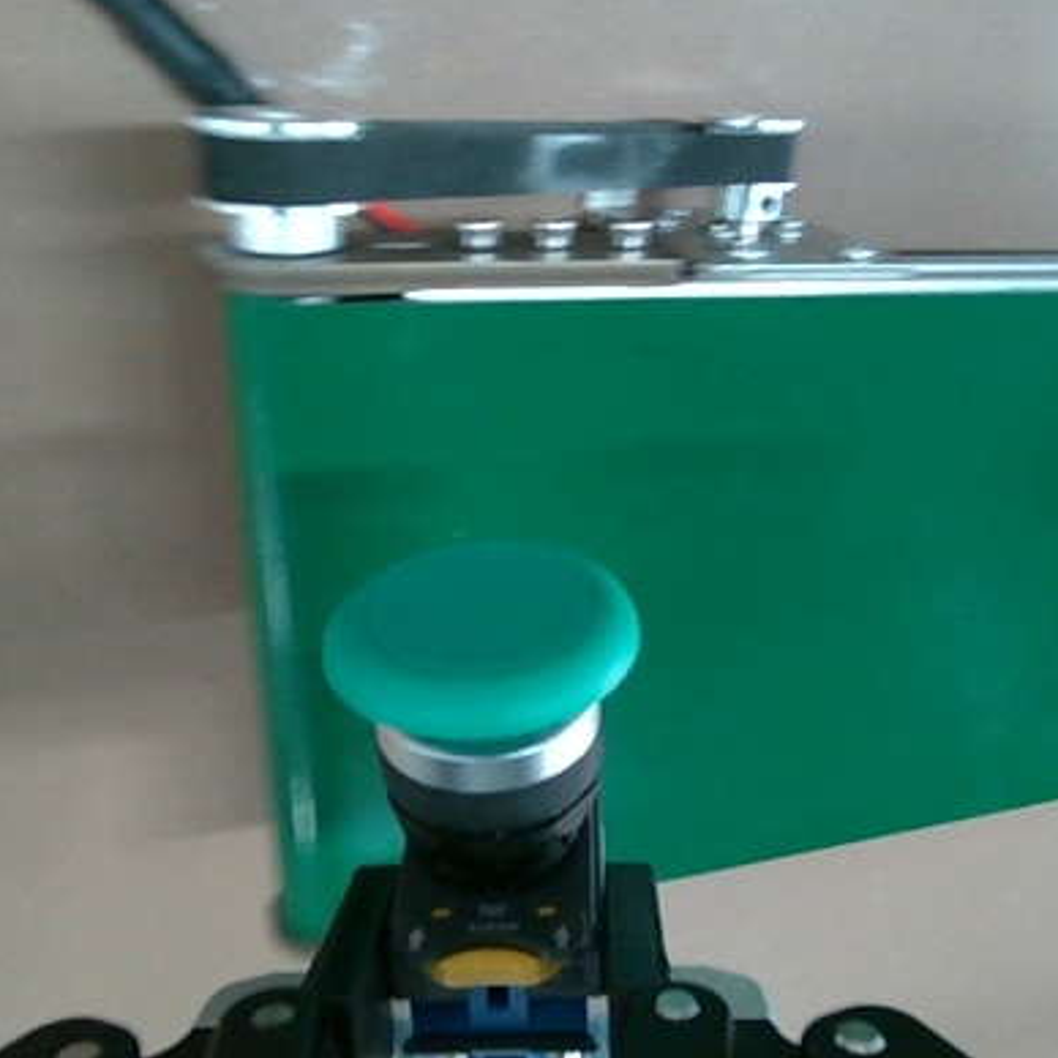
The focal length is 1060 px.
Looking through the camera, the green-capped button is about 5 inches away.
